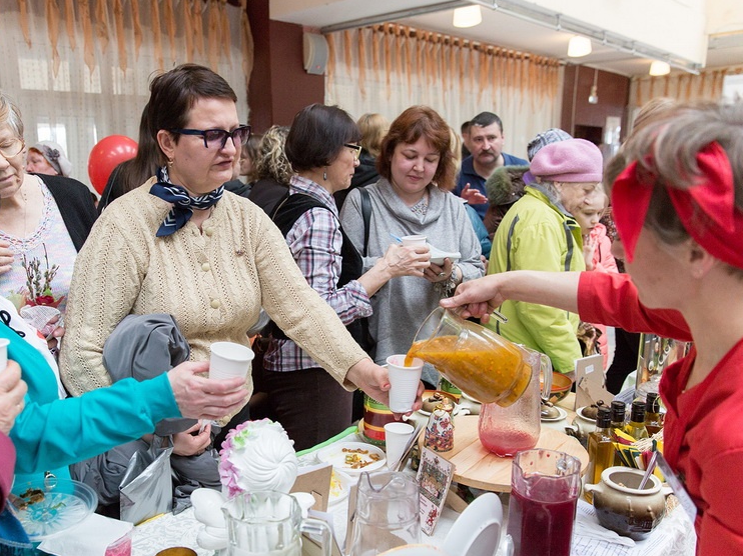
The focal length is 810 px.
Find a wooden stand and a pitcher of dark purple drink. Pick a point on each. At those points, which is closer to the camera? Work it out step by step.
Wooden stand: pixel (493, 464), depth ≈ 161.8 cm
Pitcher of dark purple drink: pixel (544, 510), depth ≈ 131.6 cm
Comparison: 131.6 < 161.8
Closer to the camera: pitcher of dark purple drink
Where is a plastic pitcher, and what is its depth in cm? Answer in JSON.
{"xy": [266, 548], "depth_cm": 114.5}
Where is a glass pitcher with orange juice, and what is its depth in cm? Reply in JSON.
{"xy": [474, 358], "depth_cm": 153.7}
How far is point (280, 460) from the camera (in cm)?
130.1
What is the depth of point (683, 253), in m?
1.008
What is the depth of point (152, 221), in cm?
181.5
